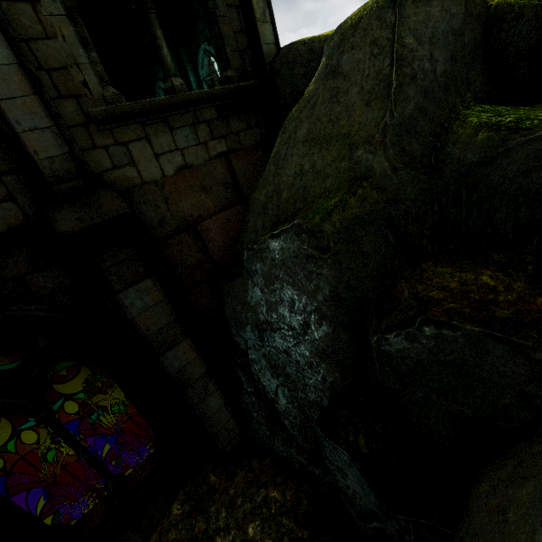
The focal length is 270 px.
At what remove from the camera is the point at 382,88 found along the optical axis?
2.43 m

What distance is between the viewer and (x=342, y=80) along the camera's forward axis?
2.71 m

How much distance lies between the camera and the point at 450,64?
241 centimetres

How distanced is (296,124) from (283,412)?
4.15m

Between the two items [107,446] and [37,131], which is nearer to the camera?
[37,131]

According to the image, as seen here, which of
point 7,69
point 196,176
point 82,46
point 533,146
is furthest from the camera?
point 196,176

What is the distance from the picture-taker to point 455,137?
93.0 inches

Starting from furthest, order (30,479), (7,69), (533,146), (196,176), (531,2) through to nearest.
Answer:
(30,479) > (196,176) > (7,69) > (531,2) > (533,146)

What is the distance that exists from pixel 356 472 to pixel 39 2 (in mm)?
5920

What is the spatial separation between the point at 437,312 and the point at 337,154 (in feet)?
5.93

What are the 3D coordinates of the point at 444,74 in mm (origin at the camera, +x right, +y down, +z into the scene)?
(1543, -1746, 2414)

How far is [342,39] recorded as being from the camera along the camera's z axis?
2.65 metres

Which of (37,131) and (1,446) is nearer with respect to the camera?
(37,131)

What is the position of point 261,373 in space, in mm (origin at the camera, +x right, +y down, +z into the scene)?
(-157, 1649, 4379)

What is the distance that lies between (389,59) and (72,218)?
3.61m

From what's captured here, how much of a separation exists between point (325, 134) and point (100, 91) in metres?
2.90

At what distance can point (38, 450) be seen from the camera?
6914 mm

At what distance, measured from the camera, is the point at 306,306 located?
304cm

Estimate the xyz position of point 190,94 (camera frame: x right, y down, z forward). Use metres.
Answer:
(-1.18, -2.60, 3.99)

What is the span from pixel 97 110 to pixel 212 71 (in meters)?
15.8

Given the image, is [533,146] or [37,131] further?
[37,131]

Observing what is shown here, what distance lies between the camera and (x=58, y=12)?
3.04 metres

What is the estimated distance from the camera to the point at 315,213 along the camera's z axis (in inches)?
104
